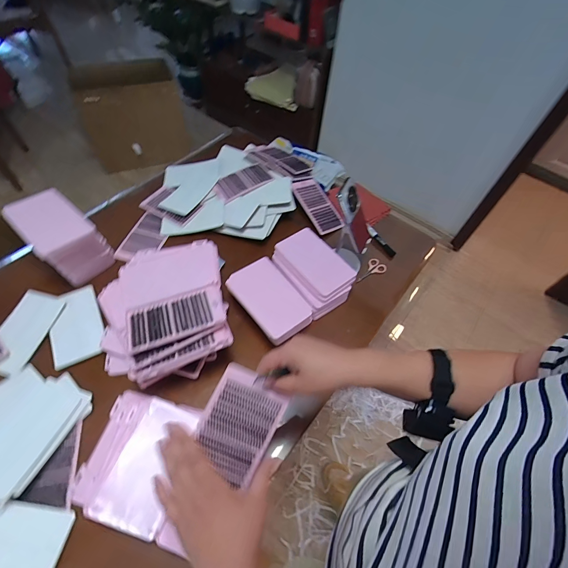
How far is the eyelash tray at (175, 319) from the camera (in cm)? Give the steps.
Endpoints: (125, 334), (222, 301)
Actual span ≈ 19.6 cm
Span in the image = sqrt((222 - 125)^2 + (334 - 301)^2) = 102 px
Focal length ≈ 320 px
Depth = focal length * actual span / span in the image = 320 * 19.6 / 102 = 61.5 cm
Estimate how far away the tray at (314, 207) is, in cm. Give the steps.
Endpoints: (300, 181), (333, 232)
Actual span ≈ 17.4 cm
Span in the image = sqrt((333 - 300)^2 + (232 - 181)^2) = 61 px
Depth = focal length * actual span / span in the image = 320 * 17.4 / 61 = 91.3 cm
